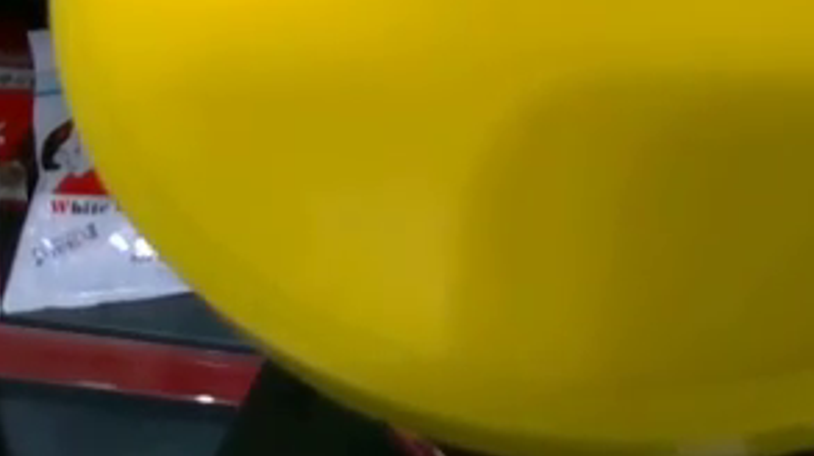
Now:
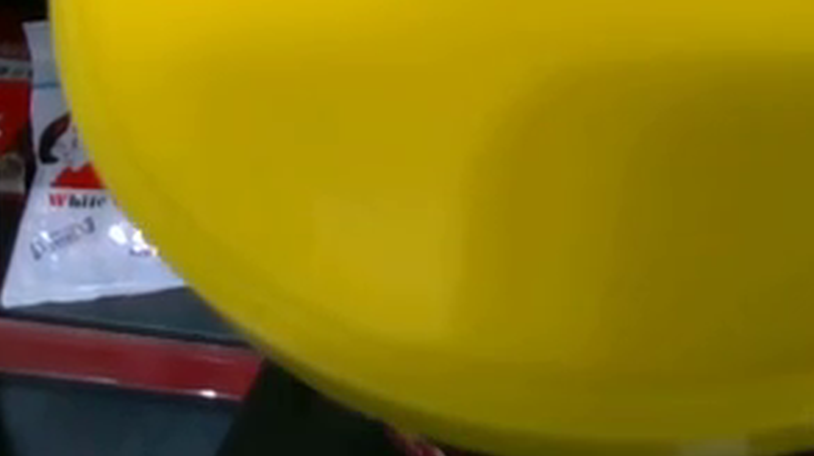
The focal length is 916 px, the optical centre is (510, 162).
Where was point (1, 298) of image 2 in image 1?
[2, 304]
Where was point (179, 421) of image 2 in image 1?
[176, 428]
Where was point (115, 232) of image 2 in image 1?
[116, 238]
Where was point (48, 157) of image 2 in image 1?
[50, 164]
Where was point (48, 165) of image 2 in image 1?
[50, 172]
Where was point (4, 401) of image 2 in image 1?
[2, 410]
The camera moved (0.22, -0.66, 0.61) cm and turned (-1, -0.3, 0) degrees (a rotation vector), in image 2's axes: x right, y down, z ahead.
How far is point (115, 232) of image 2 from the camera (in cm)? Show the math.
Match in image 1: (116, 238)
Lens distortion: small
Corrected for the turn = (116, 238) rotated by (1, 0.3, 0) degrees = (122, 222)
Parallax in y = 222 - 232 = -10 px
Pixels from centre = 222 - 162 = 60 px
Depth = (focal length * move down - pixels from centre * move ahead) / parallax = (916 * (-0.66) - 60 * 0.61) / (-10) = (-604.56 - 36.6) / (-10) = -641.16 / (-10) = 64.1 cm
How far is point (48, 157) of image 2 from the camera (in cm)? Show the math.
Match in image 1: (50, 164)
Lens distortion: small
Corrected for the turn = (50, 164) rotated by (1, 0.3, 0) degrees = (56, 148)
Parallax in y = 148 - 157 = -9 px, too small to triangulate
Depth by eye ~ 65.0 cm
